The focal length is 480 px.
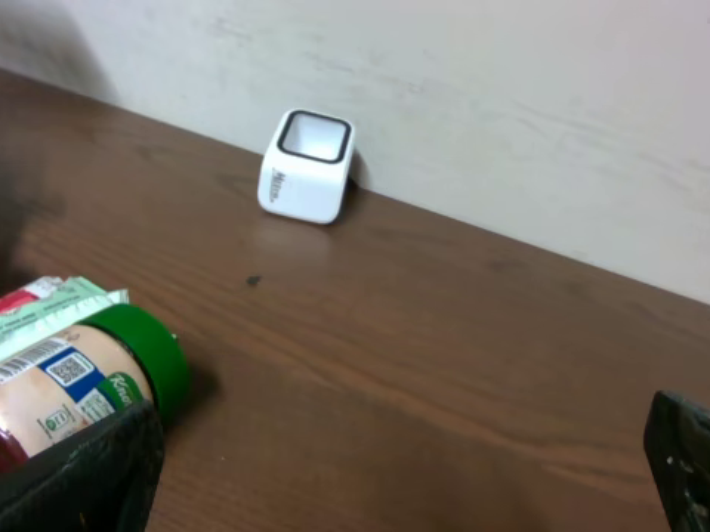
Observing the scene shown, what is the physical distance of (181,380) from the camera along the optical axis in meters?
0.264

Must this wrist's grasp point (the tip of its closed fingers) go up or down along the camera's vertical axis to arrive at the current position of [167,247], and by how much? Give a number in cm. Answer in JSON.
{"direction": "up", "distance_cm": 5.0}

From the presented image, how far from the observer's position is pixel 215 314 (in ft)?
1.199

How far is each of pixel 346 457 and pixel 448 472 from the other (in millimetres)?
62

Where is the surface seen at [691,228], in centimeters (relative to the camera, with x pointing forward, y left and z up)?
(51.7, -38.7, 4.3)

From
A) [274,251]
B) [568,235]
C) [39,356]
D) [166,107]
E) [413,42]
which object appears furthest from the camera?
[166,107]

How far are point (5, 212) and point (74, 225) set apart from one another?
5.5 centimetres

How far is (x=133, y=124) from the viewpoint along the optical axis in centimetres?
63.7

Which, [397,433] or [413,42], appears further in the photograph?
[413,42]

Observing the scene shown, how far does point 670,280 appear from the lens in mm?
550

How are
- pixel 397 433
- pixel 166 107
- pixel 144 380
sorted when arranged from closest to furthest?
pixel 144 380 < pixel 397 433 < pixel 166 107

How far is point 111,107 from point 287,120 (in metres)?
0.306

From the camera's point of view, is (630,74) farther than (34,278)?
Yes

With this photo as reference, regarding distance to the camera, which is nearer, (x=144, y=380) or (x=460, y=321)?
(x=144, y=380)

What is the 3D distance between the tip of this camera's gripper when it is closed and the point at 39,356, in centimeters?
19.3

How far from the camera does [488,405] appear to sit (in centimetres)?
33.6

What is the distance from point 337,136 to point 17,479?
0.488 m

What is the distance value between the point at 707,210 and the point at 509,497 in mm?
428

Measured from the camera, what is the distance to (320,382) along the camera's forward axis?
1.076ft

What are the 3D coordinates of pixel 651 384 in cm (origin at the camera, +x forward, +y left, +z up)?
(39.2, -25.6, -10.3)

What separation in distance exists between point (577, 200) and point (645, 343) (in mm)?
183

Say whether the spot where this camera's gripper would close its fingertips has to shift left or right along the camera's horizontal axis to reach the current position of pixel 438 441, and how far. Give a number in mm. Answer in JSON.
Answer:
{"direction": "right", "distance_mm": 46}

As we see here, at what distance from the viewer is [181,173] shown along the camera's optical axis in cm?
54.7

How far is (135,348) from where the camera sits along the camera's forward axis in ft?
0.802

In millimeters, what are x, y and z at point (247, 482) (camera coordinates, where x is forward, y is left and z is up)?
(258, 56, -114)

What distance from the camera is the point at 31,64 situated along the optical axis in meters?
0.684

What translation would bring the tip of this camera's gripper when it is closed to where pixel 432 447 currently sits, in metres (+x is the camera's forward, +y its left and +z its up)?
(0.203, -0.041, -0.079)
